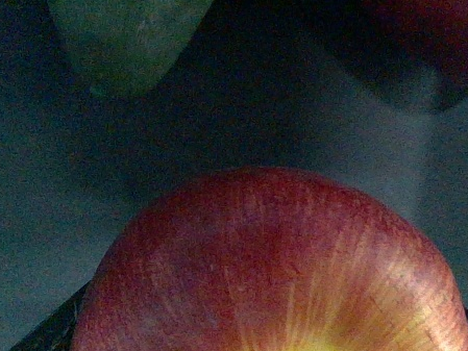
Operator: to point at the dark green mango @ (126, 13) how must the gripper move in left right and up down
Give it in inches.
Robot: To line the gripper up with the dark green mango @ (126, 13), it should move 1.3 in to the left and 2.3 in up.
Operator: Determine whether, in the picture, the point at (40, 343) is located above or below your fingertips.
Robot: The point at (40, 343) appears below the fingertips in the picture.
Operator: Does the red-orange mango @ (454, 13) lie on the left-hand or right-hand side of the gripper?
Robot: From the hand's current position, the red-orange mango @ (454, 13) is to the right.
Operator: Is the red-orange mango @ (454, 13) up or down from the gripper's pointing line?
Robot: For pointing at the red-orange mango @ (454, 13), the required vertical shift in the tool frame is up.
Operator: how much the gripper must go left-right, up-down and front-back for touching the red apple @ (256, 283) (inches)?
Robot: The gripper-frame move from the fingertips to the red apple @ (256, 283) is 0.1 in to the left, 1.1 in up and 1.1 in back.
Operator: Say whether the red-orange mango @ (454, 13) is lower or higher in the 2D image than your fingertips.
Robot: In the 2D image, the red-orange mango @ (454, 13) appears higher than the fingertips.
